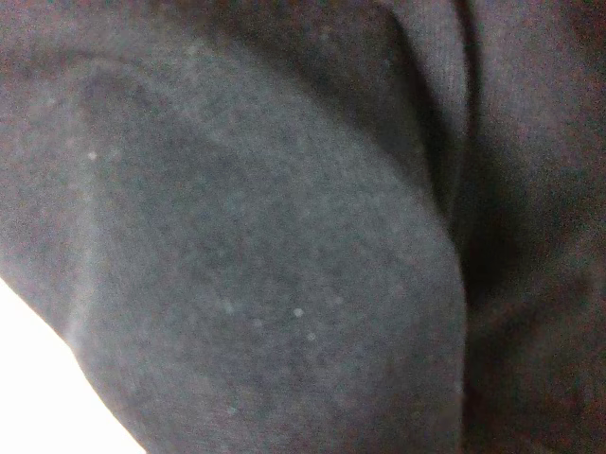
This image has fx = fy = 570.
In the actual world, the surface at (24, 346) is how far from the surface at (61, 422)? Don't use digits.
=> twenty-nine millimetres
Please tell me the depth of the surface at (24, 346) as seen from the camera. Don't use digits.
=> one hundred eighty-five millimetres
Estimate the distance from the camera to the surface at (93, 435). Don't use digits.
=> one hundred ninety-five millimetres
